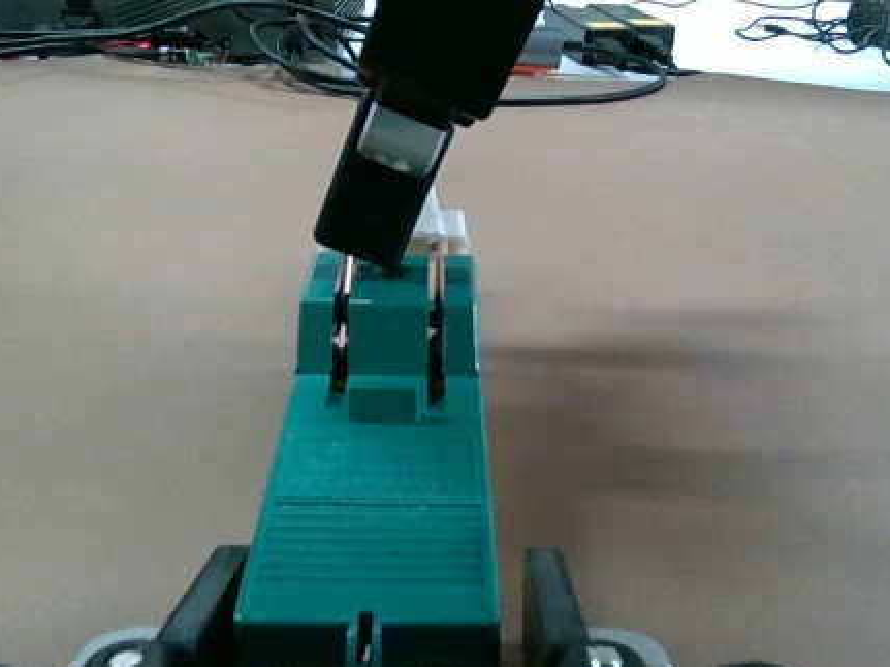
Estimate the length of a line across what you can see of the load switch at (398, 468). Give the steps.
Real size ~ 4.3 cm
Endpoints: (268, 476), (487, 464)
Apparent size = sqrt((487 - 268)**2 + (476 - 464)**2) = 219 px
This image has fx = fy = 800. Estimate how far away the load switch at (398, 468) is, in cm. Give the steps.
Depth = focal length * real size / apparent size = 800 * 4.3 / 219 = 15.7 cm
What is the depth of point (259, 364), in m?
0.248
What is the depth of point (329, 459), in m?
0.161
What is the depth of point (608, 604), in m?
0.170
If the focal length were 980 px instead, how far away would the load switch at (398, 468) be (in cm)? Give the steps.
Depth = focal length * real size / apparent size = 980 * 4.3 / 219 = 19.2 cm
